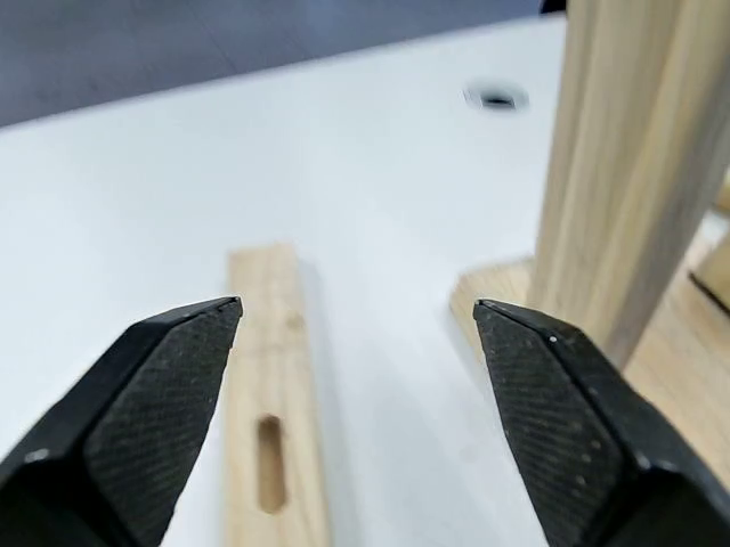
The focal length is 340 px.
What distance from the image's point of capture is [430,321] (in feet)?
0.570

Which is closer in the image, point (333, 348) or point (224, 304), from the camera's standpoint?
point (224, 304)

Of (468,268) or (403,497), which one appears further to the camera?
(468,268)

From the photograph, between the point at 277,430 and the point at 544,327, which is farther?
the point at 277,430

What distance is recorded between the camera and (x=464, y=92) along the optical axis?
1.074ft

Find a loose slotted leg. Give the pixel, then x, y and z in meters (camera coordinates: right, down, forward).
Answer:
(272,433), at (-0.037, 0.056, 0.136)

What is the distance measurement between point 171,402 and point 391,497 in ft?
0.330

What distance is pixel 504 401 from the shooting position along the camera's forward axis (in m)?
0.084

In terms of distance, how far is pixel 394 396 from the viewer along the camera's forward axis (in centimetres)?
15.4

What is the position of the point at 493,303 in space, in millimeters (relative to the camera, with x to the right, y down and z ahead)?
(35, 3, 94)

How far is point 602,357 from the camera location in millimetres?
64

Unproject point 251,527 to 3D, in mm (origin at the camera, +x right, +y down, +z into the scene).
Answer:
(-39, 80, 118)

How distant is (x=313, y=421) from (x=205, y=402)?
0.067 meters

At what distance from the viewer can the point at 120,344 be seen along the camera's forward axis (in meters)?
0.064

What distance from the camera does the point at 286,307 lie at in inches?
6.54

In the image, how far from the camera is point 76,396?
5.4cm

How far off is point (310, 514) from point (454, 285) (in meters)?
0.124

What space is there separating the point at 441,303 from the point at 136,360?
144mm
